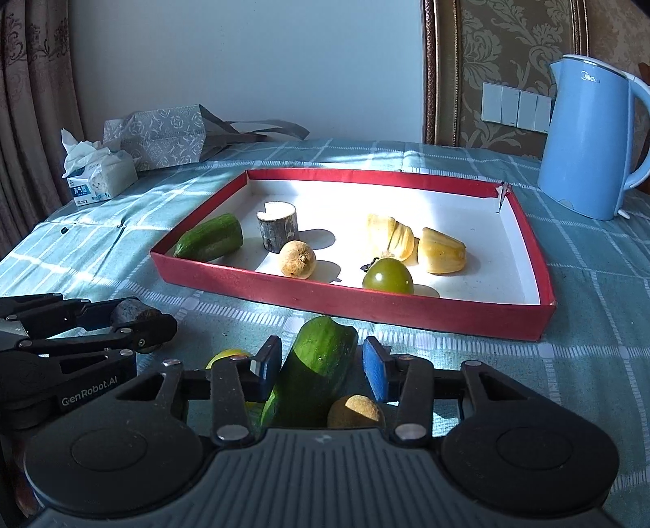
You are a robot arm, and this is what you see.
Question: Compared with the blue kettle, does the green tomato seen at 386,275 need the focus ring turned more toward infinity?
A. yes
B. no
Answer: B.

Question: Under the convention that brightness falls off with distance from the lens in a depth image, which object shows up more brightly, the blue kettle or the green tomato seen at 386,275?
A. the blue kettle
B. the green tomato
Answer: B.

Question: If a robot asked for the item further right, in the camera's view, chose wrongly, which did it take, the blue kettle or the green tomato seen at 386,275?
A. the green tomato
B. the blue kettle
Answer: A.

Question: Which direction, right or left, must x grow across the image so that the blue kettle gets a larger x than the green cucumber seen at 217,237?
A. right
B. left
Answer: A.

Question: To group a napkin with the green cucumber, which side of the photo, right or left, should it be placed on?
A. right
B. left
Answer: B.

